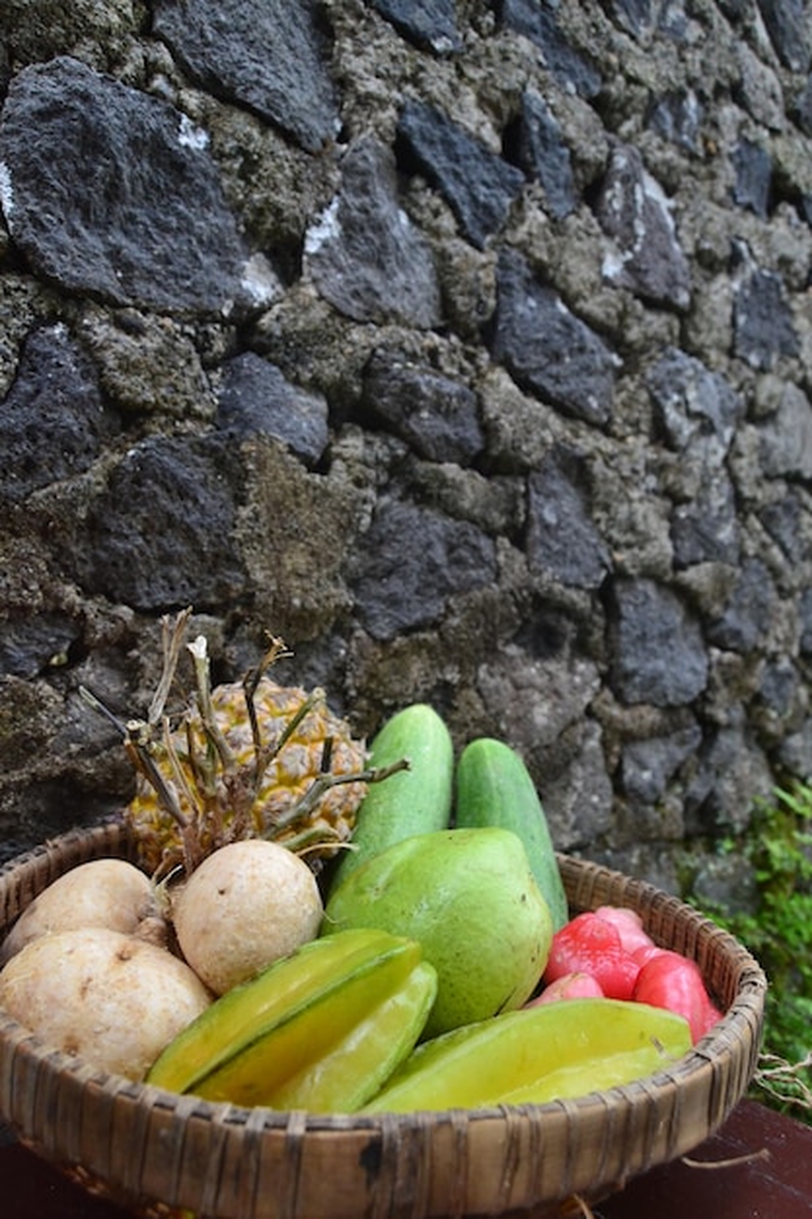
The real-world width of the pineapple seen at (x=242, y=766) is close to 0.11 m.
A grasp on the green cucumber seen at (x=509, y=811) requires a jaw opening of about 0.04 m.
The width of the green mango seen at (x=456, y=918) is 0.08 m.
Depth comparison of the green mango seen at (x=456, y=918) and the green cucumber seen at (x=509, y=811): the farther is the green cucumber.
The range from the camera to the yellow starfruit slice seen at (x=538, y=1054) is 0.51 m.
